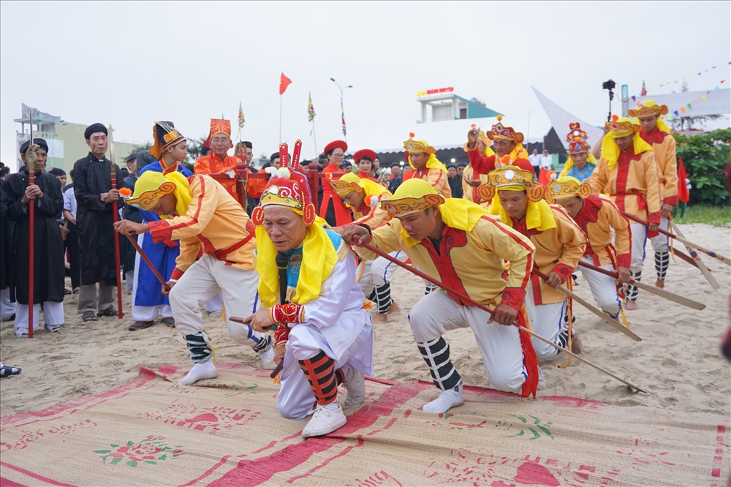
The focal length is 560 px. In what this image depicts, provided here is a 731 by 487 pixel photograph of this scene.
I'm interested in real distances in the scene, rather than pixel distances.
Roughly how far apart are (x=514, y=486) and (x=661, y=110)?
523cm

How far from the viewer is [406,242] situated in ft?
11.6

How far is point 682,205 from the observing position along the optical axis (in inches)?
574

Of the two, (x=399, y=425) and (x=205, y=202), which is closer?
(x=399, y=425)

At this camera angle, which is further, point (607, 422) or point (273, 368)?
point (273, 368)

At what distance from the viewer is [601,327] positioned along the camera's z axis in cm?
517

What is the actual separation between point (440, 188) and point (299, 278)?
3726 mm

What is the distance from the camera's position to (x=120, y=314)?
668 cm

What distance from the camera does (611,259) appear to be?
4.92 meters

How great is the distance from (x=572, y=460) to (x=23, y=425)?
131 inches

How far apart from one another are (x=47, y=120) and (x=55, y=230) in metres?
2.28

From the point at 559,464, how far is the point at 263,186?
4586 mm

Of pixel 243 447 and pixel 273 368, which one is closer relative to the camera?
pixel 243 447

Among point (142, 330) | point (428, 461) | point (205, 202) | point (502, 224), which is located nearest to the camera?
point (428, 461)

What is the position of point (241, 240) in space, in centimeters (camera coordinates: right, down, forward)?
(-98, -2, 441)

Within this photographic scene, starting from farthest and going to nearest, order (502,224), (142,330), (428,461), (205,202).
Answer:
(142,330) → (205,202) → (502,224) → (428,461)

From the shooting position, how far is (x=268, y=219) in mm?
3219

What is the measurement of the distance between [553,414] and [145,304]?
15.6ft

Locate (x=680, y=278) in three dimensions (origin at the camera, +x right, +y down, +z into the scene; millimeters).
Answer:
(4039, 446, 7168)

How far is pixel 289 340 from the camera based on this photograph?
310 cm

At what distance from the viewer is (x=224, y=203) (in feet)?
14.5

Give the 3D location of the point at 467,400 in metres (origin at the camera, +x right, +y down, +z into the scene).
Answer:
(0.66, 1.02, 3.63)

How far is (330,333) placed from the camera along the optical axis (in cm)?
316
